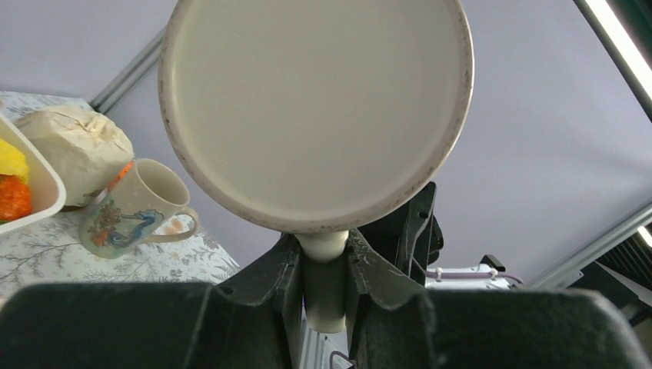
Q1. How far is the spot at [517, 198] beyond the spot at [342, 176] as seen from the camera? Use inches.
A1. 27.8

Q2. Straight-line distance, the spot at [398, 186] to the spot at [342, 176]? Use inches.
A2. 0.7

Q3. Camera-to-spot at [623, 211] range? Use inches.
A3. 32.0

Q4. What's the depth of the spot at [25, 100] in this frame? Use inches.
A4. 22.6

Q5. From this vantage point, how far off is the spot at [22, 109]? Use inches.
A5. 21.8

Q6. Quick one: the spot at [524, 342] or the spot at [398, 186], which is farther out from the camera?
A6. spot at [398, 186]

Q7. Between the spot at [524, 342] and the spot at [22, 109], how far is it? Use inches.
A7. 30.1

